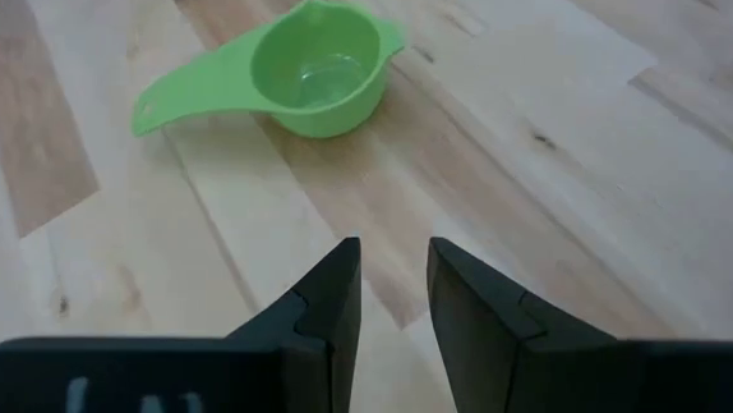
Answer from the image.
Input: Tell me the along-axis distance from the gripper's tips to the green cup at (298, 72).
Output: Depth-wise, along the approach, the green cup at (298, 72) lies in front of the fingers by 5.0 in.
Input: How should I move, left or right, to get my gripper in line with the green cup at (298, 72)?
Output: To center on the green cup at (298, 72), the arm must translate left.
